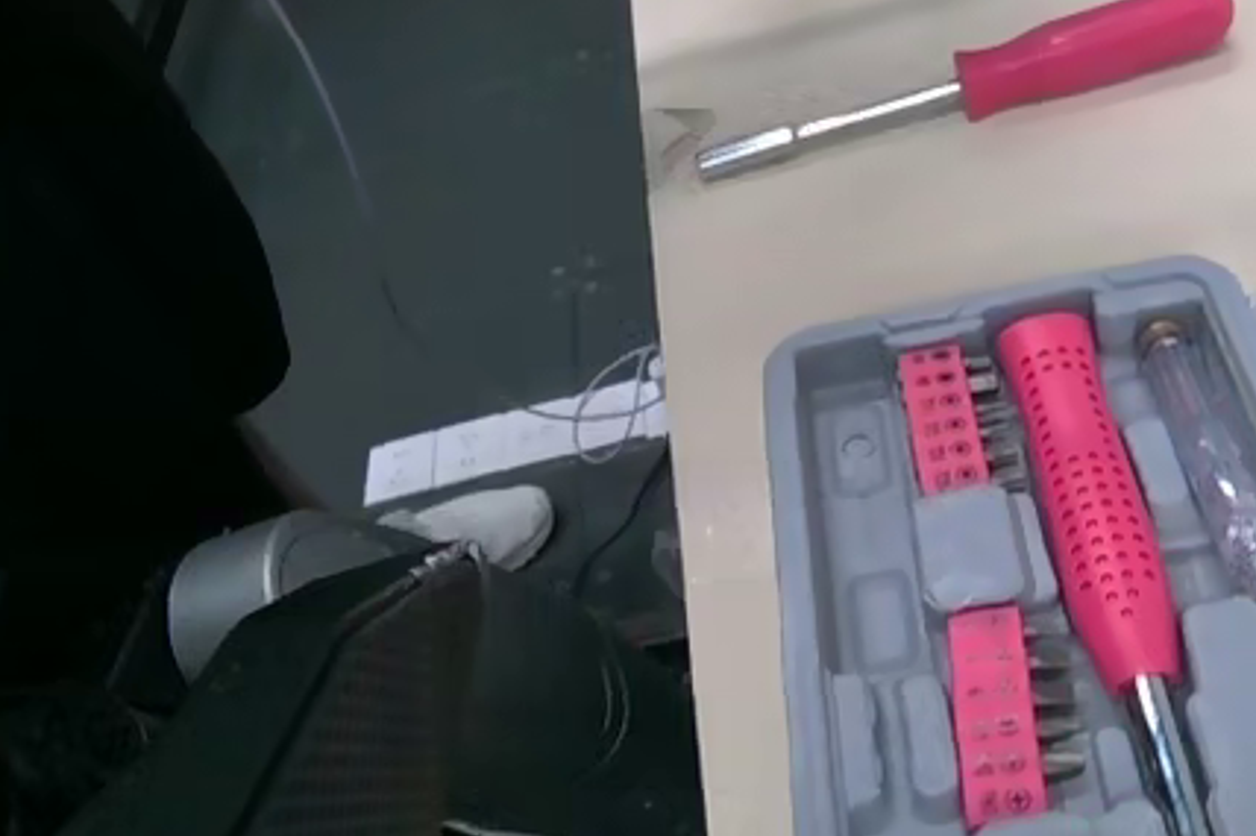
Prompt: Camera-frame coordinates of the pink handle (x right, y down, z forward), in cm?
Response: (12.3, -13.8, 36.1)

